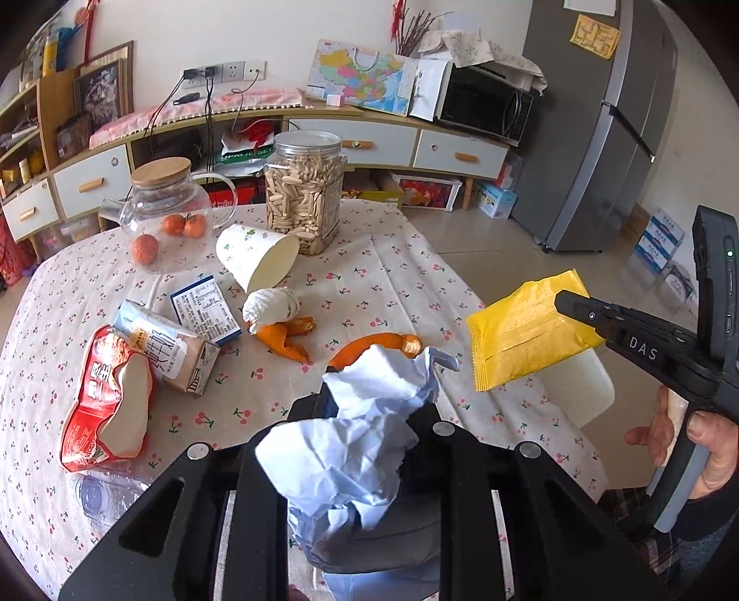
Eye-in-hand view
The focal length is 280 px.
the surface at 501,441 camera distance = 228 millimetres
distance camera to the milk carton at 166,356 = 199 millimetres
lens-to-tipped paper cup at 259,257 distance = 280 millimetres
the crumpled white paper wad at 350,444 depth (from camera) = 66 millimetres
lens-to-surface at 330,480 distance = 61 millimetres
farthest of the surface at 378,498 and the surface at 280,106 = the surface at 280,106
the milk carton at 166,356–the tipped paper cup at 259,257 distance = 137 millimetres
